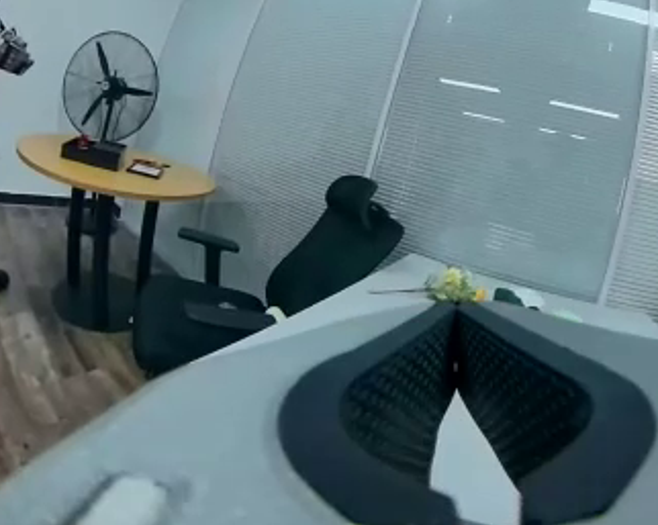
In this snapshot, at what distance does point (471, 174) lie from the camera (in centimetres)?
108.7

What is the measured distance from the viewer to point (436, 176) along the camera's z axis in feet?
3.820

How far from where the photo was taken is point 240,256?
1831mm

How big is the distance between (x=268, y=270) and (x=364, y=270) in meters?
0.828

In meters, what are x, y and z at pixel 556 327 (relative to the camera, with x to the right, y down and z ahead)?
(0.061, 0.023, 0.075)

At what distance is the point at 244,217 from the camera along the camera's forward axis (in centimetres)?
176.7

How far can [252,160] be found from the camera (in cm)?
167.5

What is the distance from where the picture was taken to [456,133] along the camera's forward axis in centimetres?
108.0

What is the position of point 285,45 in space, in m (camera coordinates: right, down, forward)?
(-0.318, -1.120, 1.460)

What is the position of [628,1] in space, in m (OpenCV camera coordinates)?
(1.160, -1.007, 0.531)

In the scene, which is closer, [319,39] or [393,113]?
[393,113]

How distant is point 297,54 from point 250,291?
1.289m

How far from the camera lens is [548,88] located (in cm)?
83.8

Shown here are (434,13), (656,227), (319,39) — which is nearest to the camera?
(656,227)

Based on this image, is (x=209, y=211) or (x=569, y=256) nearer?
(x=569, y=256)

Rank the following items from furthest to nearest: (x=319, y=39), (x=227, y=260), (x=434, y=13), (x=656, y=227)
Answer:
(x=227, y=260), (x=319, y=39), (x=434, y=13), (x=656, y=227)

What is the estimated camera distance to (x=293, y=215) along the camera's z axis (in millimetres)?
1579

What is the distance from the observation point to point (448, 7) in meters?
0.966

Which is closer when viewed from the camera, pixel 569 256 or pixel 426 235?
pixel 569 256

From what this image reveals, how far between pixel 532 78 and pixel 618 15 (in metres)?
0.510

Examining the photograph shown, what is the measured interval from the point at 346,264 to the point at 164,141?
179.5 cm

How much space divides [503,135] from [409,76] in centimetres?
49.8

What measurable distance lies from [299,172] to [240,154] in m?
0.436
